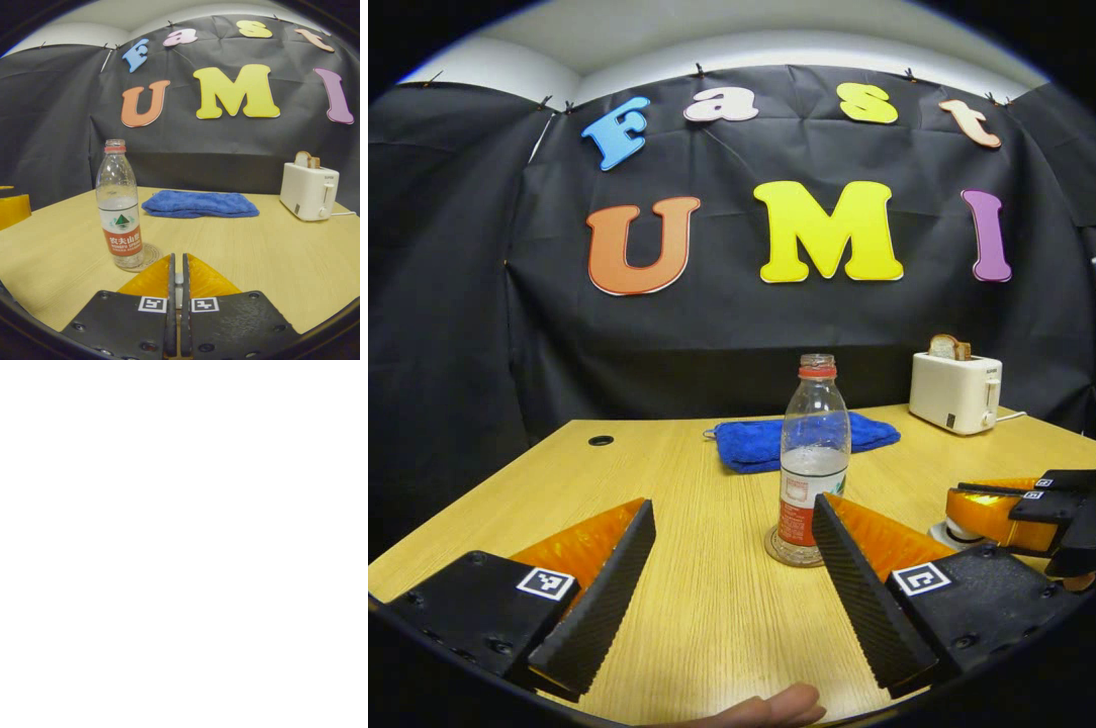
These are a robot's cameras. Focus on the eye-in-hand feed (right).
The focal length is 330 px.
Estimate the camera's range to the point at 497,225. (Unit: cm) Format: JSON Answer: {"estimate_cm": 58.1}
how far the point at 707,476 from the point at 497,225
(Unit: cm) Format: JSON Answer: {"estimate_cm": 83.5}
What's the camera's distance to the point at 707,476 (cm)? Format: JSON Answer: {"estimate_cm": 46.2}
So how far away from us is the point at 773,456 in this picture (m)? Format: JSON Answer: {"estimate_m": 0.489}
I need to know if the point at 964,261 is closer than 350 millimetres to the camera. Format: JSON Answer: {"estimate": false}
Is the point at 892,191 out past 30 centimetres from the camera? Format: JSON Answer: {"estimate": true}
